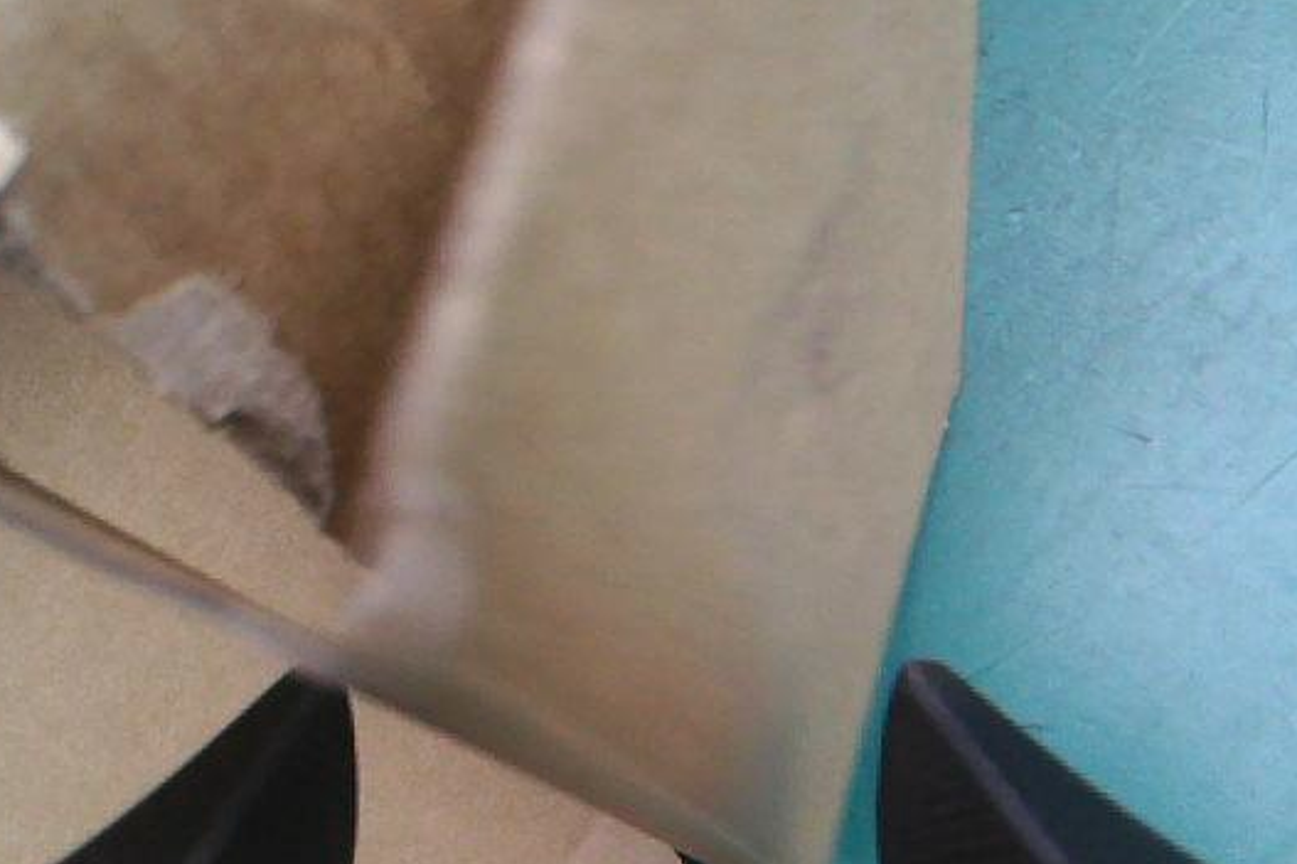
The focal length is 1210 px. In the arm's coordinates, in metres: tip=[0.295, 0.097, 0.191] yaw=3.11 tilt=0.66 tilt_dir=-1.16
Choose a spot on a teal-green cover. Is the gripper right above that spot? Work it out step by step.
Teal-green cover: at (1187, 269)
Spot straight below the gripper: (786, 735)
Gap right in the picture ~ 0.075 m
Gap up in the picture ~ 0.087 m
Picture right, in the arm's axes = (cos(yaw), sin(yaw)) = (cos(3.11), sin(3.11)) = (-1.000, 0.032)
Picture up, in the arm's axes = (-sin(yaw), cos(yaw)) = (-0.032, -1.000)
Move = gap right * picture right + gap up * picture up = 0.075 * (-1.000, 0.032) + 0.087 * (-0.032, -1.000) = (-0.078, -0.085) m
Target = tip + move = (0.295, 0.097) + (-0.078, -0.085) = (0.217, 0.012) m
Length of the move = sqrt((-0.078)**2 + (-0.085)**2) = 0.115 m
Lined up (within 0.02 m)? 0.115 >= 0.02, so no
